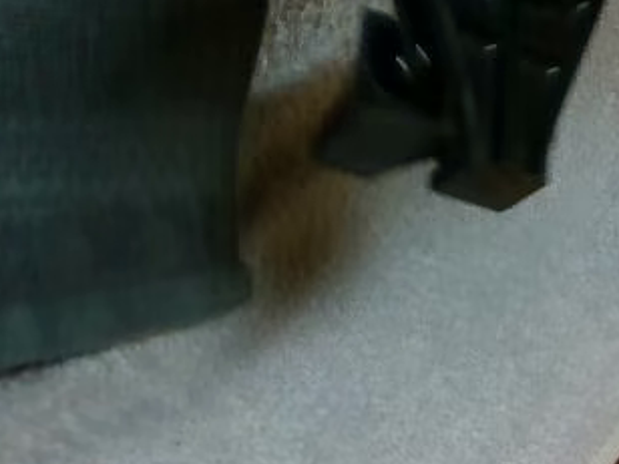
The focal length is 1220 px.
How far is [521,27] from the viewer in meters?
0.241

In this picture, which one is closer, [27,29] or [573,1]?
[573,1]

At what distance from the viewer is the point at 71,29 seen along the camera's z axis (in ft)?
1.082

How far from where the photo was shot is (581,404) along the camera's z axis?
41.7 centimetres

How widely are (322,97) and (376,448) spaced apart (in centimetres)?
12.8

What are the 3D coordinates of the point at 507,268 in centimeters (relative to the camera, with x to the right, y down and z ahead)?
(7.0, 1.3, 43.2)

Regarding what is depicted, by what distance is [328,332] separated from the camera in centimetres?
40.2

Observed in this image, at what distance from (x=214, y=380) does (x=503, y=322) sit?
0.344 feet

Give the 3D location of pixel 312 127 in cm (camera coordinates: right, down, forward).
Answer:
(0.1, -3.7, 43.2)

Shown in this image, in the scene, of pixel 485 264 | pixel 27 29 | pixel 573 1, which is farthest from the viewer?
pixel 485 264

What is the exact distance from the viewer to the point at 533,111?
246mm

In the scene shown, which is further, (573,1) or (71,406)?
(71,406)

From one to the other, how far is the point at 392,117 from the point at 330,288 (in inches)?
6.52

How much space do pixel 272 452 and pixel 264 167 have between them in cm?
9.9

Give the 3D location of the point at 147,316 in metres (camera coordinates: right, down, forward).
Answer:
(-0.049, 0.025, 0.373)

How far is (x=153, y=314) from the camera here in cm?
37.5

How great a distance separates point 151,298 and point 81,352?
0.084 ft

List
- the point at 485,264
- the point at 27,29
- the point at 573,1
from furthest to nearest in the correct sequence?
the point at 485,264, the point at 27,29, the point at 573,1

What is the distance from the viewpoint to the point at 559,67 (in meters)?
0.246

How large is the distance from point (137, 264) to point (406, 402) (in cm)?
10.1

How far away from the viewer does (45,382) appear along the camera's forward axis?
370 mm

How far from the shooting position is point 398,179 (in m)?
0.434
